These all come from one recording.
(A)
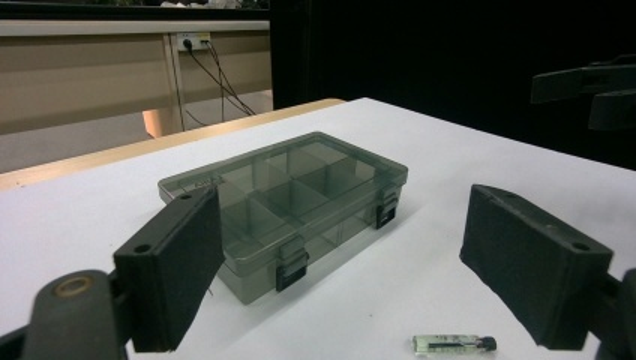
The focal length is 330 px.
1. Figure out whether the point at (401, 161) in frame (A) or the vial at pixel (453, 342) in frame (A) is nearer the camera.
The nearer one is the vial at pixel (453, 342) in frame (A).
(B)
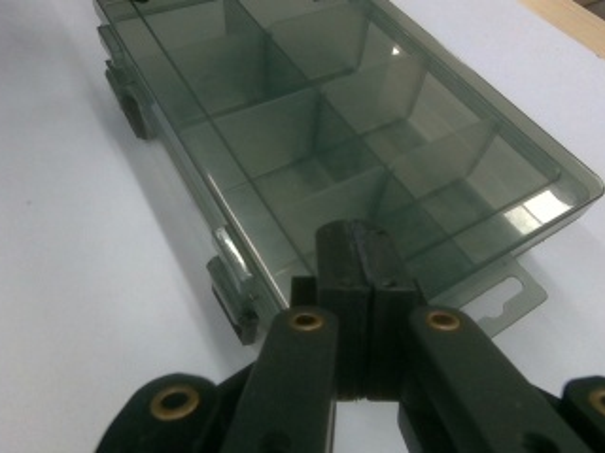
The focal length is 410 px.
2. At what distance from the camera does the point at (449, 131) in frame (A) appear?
Close to 57.3 cm.
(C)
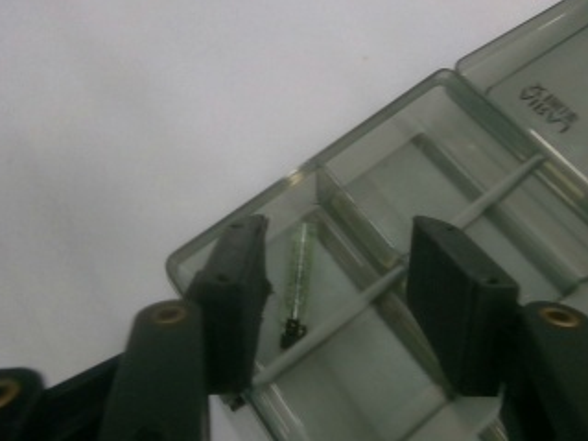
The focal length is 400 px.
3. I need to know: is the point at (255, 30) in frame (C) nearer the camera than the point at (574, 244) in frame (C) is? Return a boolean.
False
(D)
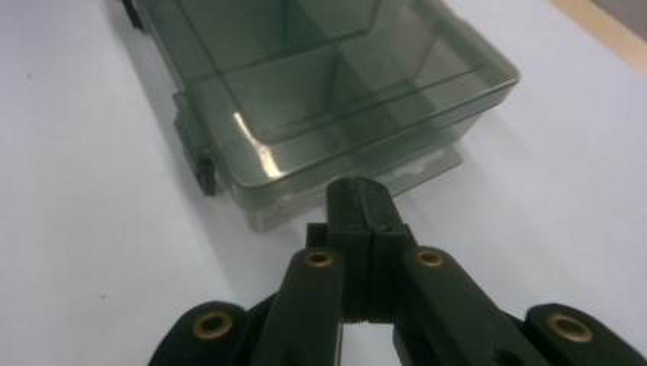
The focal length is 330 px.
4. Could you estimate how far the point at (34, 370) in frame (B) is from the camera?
Approximately 14.5 cm.
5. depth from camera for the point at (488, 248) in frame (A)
Approximately 8.8 cm.
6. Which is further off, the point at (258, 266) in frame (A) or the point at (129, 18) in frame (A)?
That's the point at (129, 18) in frame (A).
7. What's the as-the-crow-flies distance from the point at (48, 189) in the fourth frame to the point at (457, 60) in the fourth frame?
Just about 19.1 cm.
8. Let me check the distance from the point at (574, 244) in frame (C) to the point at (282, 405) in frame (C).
Roughly 13.5 cm in a straight line.
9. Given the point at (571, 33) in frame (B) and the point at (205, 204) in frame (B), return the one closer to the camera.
Closer: the point at (205, 204) in frame (B)
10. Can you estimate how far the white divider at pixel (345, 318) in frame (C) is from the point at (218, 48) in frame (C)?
15.6 cm or so.
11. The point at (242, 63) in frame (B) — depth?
Somewhere near 20.1 cm.
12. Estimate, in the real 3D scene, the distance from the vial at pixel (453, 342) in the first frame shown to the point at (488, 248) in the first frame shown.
Approximately 15.1 cm.
